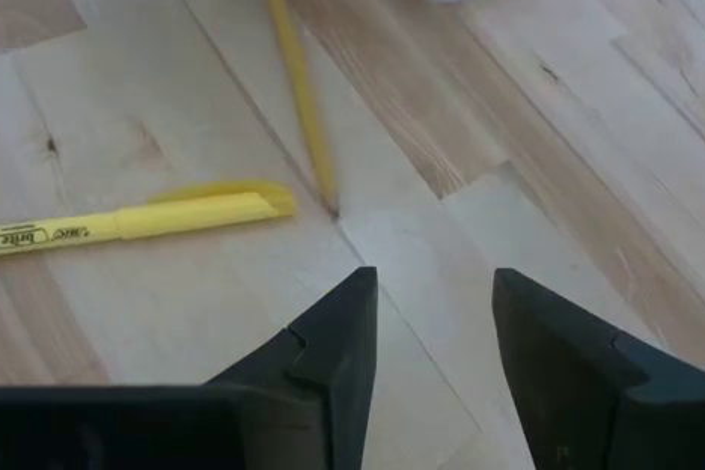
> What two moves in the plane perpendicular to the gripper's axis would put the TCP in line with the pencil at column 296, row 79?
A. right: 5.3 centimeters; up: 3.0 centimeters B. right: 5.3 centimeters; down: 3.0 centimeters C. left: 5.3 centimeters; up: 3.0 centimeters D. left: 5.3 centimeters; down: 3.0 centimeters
C.
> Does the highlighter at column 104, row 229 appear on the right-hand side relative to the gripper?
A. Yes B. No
B.
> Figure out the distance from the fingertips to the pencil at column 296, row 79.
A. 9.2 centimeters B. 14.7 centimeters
B.
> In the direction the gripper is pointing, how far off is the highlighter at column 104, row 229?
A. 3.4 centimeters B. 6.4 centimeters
B.
